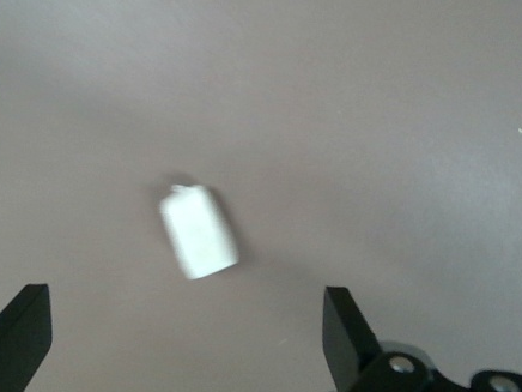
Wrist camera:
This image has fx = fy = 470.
<question>Would moving the gripper 100 millimetres in its pointing direction leave it still before the bun seen at (200, 231)?</question>
<answer>Yes.</answer>
